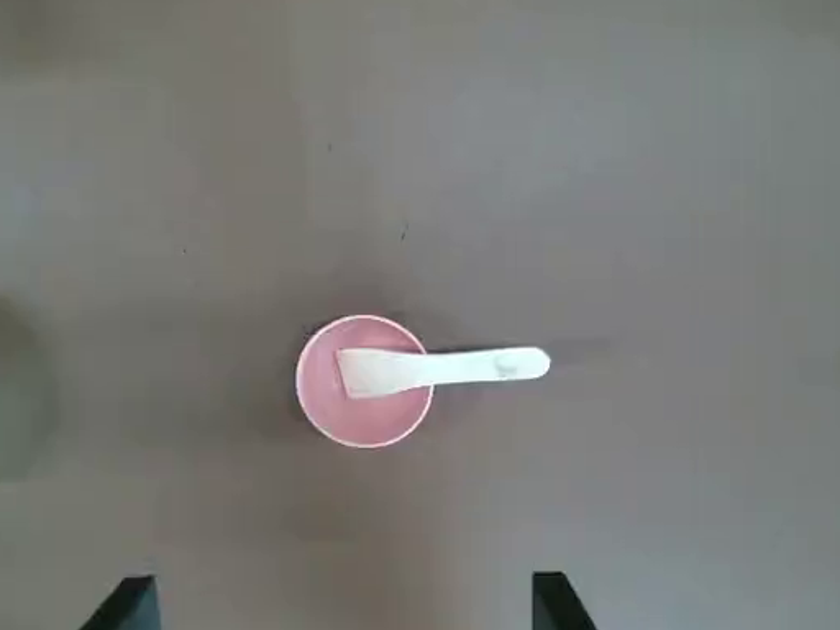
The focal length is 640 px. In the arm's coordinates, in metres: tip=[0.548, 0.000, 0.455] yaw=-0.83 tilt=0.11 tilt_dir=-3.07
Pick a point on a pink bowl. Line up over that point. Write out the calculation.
Pink bowl: pixel (365, 419)
Where the gripper would land: (411, 318)
Offset right in the image: about -0.043 m
Offset up in the image: about -0.090 m
Image right, in the arm's axes = (cos(yaw), sin(yaw)) = (cos(-0.83), sin(-0.83)) = (0.675, -0.738)
Image up, in the arm's axes = (-sin(yaw), cos(yaw)) = (0.738, 0.675)
Move = offset right * image right + offset up * image up = -0.043 * (0.675, -0.738) + (-0.090) * (0.738, 0.675) = (-0.095, -0.029) m
Goal = tip + move = (0.548, 0.000) + (-0.095, -0.029) = (0.453, -0.029) m
Length of the move = sqrt((-0.095)^2 + (-0.029)^2) = 0.099 m
Lined up before the move (within 0.02 m)? 0.099 >= 0.02, so no
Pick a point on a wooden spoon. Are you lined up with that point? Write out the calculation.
Wooden spoon: pixel (447, 368)
Where the gripper would land: (411, 318)
Offset right in the image: about 0.032 m
Offset up in the image: about -0.032 m
Image right, in the arm's axes = (cos(yaw), sin(yaw)) = (cos(-0.83), sin(-0.83)) = (0.675, -0.738)
Image up, in the arm's axes = (-sin(yaw), cos(yaw)) = (0.738, 0.675)
Move = offset right * image right + offset up * image up = 0.032 * (0.675, -0.738) + (-0.032) * (0.738, 0.675) = (-0.002, -0.045) m
Goal = tip + move = (0.548, 0.000) + (-0.002, -0.045) = (0.546, -0.045) m
Length of the move = sqrt((-0.002)^2 + (-0.045)^2) = 0.045 m
Lined up (within 0.02 m)? 0.045 >= 0.02, so no
